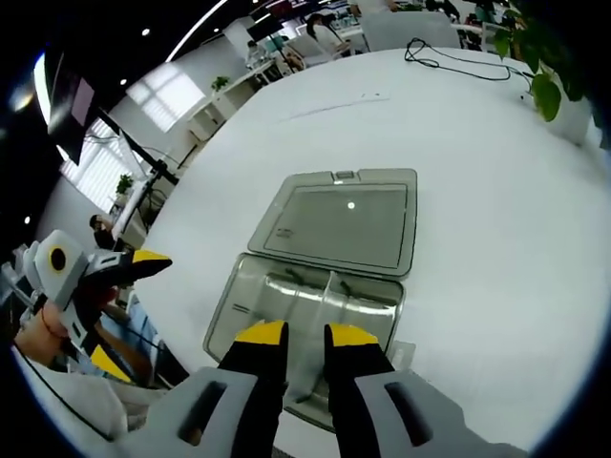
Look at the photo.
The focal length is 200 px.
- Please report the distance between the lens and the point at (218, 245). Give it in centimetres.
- 31.1 cm
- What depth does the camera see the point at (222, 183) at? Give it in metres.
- 0.424 m
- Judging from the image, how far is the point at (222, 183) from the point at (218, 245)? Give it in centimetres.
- 18.1 cm
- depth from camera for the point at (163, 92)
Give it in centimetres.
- 304.0 cm
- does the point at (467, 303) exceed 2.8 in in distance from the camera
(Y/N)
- Y
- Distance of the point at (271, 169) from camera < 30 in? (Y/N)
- Y
